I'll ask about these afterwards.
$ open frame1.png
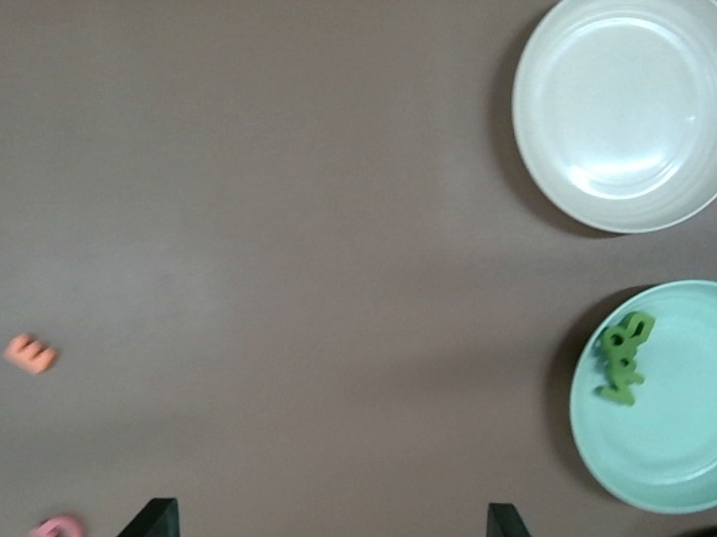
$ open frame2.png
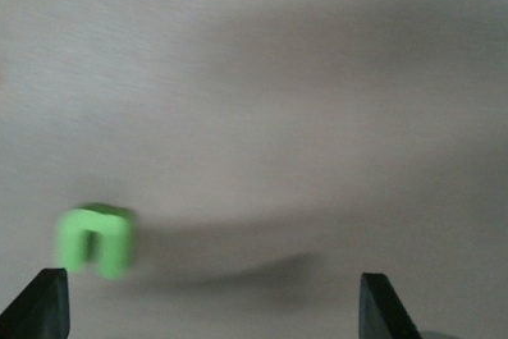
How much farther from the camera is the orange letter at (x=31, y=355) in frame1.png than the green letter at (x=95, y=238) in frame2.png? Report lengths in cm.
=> 24.5 cm
